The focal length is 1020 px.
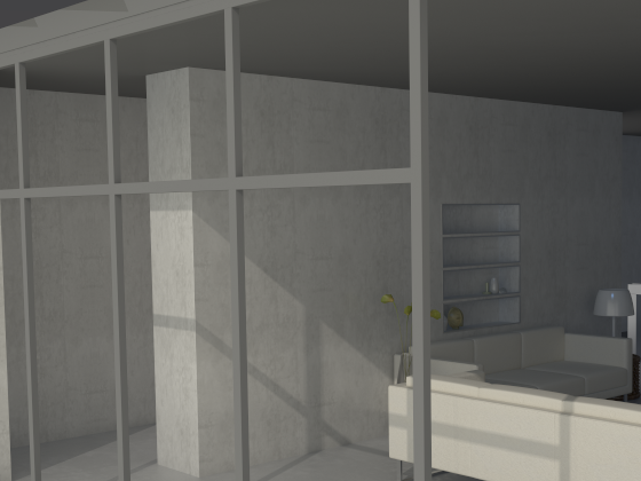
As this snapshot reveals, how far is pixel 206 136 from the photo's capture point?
20.7 feet

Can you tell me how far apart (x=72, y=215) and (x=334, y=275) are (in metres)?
2.01

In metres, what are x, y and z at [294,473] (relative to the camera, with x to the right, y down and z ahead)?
(-0.16, 1.45, 6.30)

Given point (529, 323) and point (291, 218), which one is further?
point (529, 323)

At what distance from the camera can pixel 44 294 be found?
291 inches

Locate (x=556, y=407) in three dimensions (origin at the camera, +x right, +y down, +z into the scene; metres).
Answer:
(1.22, 0.86, 5.13)

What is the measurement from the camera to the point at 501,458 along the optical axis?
5.34 m

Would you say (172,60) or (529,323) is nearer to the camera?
(172,60)

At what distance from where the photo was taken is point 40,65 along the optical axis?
6146mm

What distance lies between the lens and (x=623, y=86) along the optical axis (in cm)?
723

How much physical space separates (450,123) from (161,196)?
2.40m

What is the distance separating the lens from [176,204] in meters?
6.36

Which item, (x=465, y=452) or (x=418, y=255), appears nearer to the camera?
(x=418, y=255)

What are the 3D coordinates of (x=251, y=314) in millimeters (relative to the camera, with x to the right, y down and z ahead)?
(-440, 473, 6519)

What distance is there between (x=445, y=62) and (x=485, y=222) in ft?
8.27

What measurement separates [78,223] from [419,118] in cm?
475

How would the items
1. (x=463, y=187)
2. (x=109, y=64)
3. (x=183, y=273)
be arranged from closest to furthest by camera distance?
(x=109, y=64) → (x=183, y=273) → (x=463, y=187)

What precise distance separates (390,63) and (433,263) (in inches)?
78.7

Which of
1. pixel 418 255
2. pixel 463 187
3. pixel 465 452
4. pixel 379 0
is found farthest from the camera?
pixel 463 187

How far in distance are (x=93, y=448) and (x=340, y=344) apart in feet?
6.15

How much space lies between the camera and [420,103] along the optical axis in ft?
10.7

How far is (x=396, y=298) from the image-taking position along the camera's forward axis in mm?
7354

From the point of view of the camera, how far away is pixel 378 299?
723 cm
